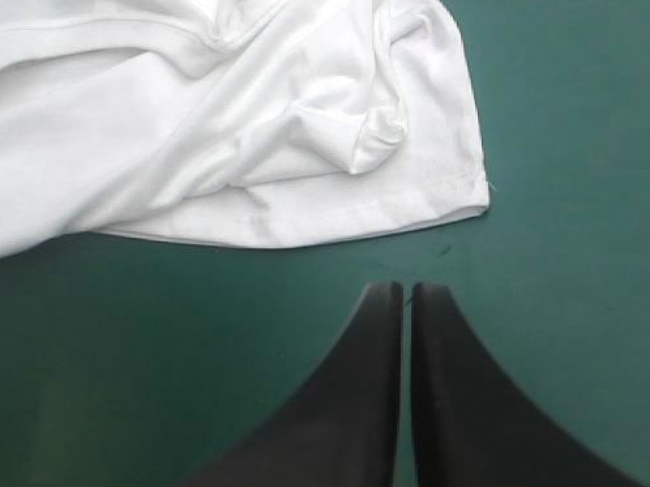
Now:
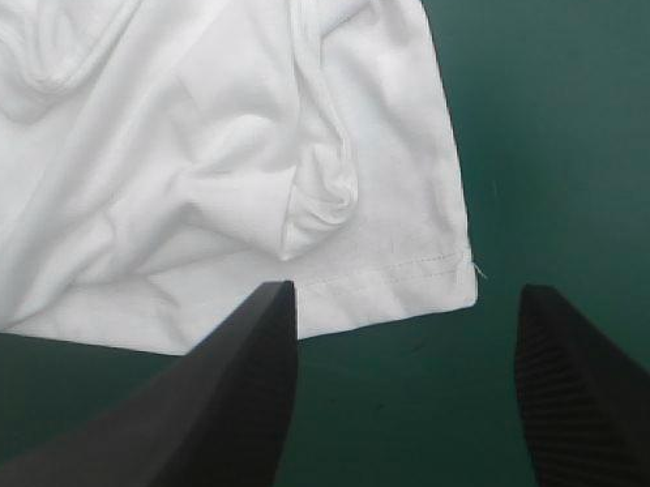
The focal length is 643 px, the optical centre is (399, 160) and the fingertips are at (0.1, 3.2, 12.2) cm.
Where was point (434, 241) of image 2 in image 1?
[459, 167]
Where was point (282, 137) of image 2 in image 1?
[360, 92]
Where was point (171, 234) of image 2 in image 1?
[277, 149]
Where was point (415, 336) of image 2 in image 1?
[444, 242]
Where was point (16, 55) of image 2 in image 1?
[199, 34]
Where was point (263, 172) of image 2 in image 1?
[344, 113]
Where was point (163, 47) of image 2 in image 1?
[293, 33]
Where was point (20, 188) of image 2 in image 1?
[176, 117]
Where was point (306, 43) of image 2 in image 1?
[381, 41]
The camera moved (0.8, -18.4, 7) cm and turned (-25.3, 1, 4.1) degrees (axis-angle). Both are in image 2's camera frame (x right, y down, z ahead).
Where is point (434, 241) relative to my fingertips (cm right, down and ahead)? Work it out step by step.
In image 1: (459, 167)
Lens distortion: small
Without the rotation = (459, 167) rotated by (25.3, -1, -4.1) degrees = (442, -140)
Parallax in y = -140 - 241 = -381 px
Pixels from centre = -140 - 160 = -300 px
Depth = (focal length · move down - pixels from centre · move ahead) / parallax = (643 · (-18.4) - (-300) · 7) / (-381) = (-11831.2 - (-2100)) / (-381) = -9731.2 / (-381) = 25.5 cm
Right of the camera = (x - centre x) · depth / focal length = (434 - 399) · 25.5 / 643 = 1.4 cm
Down from the camera = (y - centre y) · depth / focal length = (241 - 160) · 25.5 / 643 = 3.2 cm
Offset = (right, down, depth) - fingertips = (1.4, 3.2, 25.5) - (0.1, 3.2, 12.2) = (1.3, 0.0, 13.3) cm
Between the fingers? no
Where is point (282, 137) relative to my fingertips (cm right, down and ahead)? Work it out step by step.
In image 1: (360, 92)
Lens distortion: small
Without the rotation = (360, 92) rotated by (25.3, -1, -4.1) degrees = (324, -227)
Parallax in y = -227 - 137 = -364 px
Pixels from centre = -227 - 160 = -387 px
Depth = (focal length · move down - pixels from centre · move ahead) / parallax = (643 · (-18.4) - (-387) · 7) / (-364) = (-11831.2 - (-2709)) / (-364) = -9122.2 / (-364) = 25.1 cm
Right of the camera = (x - centre x) · depth / focal length = (282 - 399) · 25.1 / 643 = -4.6 cm
Down from the camera = (y - centre y) · depth / focal length = (137 - 160) · 25.1 / 643 = -0.9 cm
Offset = (right, down, depth) - fingertips = (-4.6, -0.9, 25.1) - (0.1, 3.2, 12.2) = (-4.7, -4.1, 12.9) cm
Between the fingers? no
